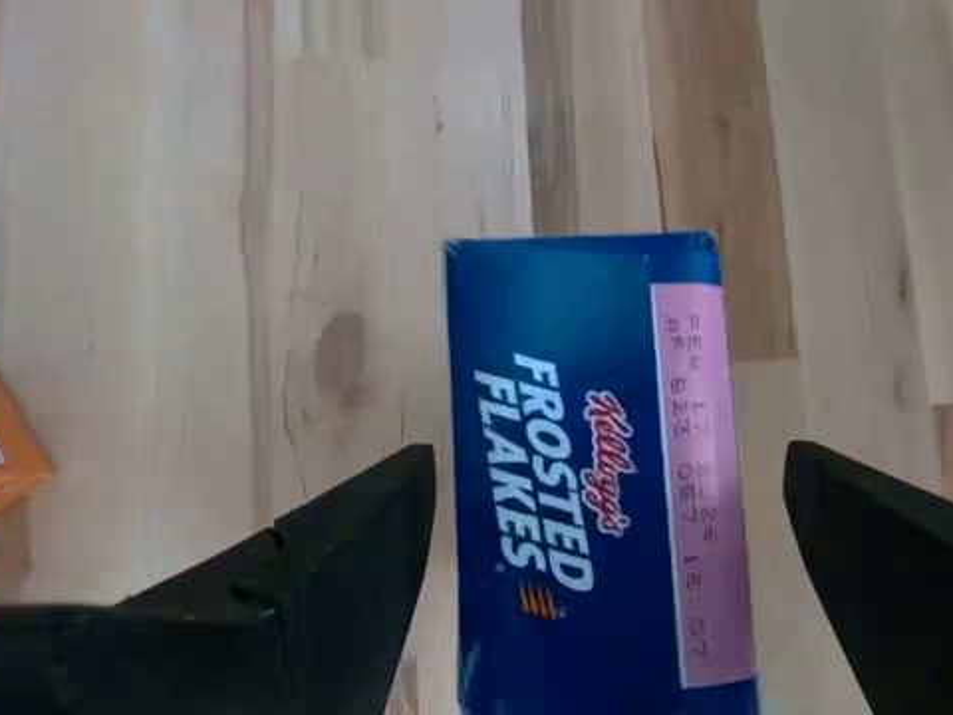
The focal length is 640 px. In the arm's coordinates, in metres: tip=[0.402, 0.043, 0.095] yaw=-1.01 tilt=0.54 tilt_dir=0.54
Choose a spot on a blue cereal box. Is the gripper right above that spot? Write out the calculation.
Blue cereal box: at (598, 499)
Spot straight below the gripper: (618, 469)
Offset right in the image ≈ -0.006 m
Offset up in the image ≈ -0.003 m
Image right, in the arm's axes = (cos(yaw), sin(yaw)) = (cos(-1.01), sin(-1.01)) = (0.532, -0.847)
Image up, in the arm's axes = (-sin(yaw), cos(yaw)) = (0.847, 0.532)
Move = offset right * image right + offset up * image up = -0.006 * (0.532, -0.847) + (-0.003) * (0.847, 0.532) = (-0.006, 0.003) m
Goal = tip + move = (0.402, 0.043) + (-0.006, 0.003) = (0.396, 0.046) m
Distance to move = sqrt((-0.006)^2 + 0.003^2) = 0.007 m
Lined up (within 0.02 m)? 0.007 < 0.02, so yes
